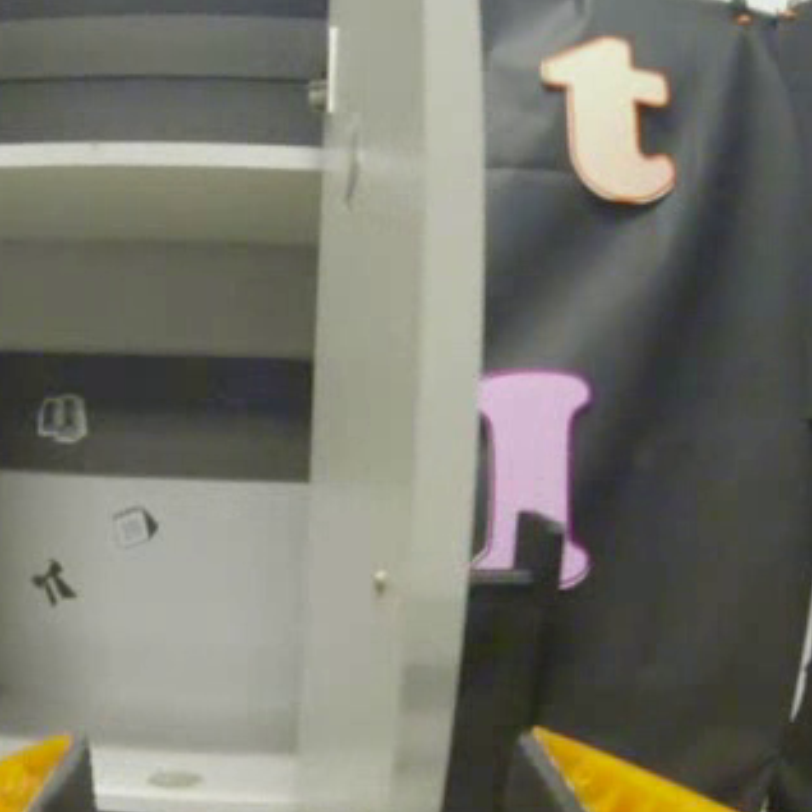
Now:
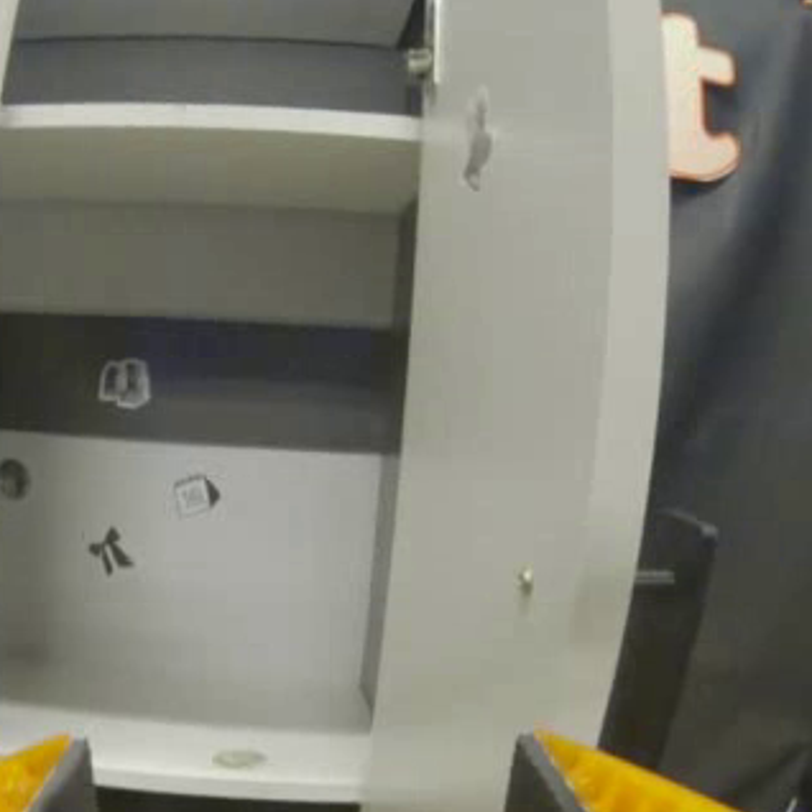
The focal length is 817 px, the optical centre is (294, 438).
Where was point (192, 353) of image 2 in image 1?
[127, 388]
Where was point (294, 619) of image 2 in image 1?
[236, 646]
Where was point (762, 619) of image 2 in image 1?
[714, 635]
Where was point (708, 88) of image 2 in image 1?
[642, 110]
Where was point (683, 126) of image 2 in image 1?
[614, 149]
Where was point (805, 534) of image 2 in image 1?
[754, 550]
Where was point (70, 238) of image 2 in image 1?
[8, 278]
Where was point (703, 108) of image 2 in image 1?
[637, 130]
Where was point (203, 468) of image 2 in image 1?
[140, 500]
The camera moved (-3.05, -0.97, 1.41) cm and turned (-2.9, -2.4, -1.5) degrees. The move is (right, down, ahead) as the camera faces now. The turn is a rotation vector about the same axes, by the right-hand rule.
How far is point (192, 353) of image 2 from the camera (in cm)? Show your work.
Same point in image 1: (127, 388)
Lens distortion: too large to triangulate
Estimated depth ≈ 76.6 cm
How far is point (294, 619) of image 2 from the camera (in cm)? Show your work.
Same point in image 1: (236, 646)
Lens distortion: too large to triangulate
Estimated depth ≈ 80.2 cm
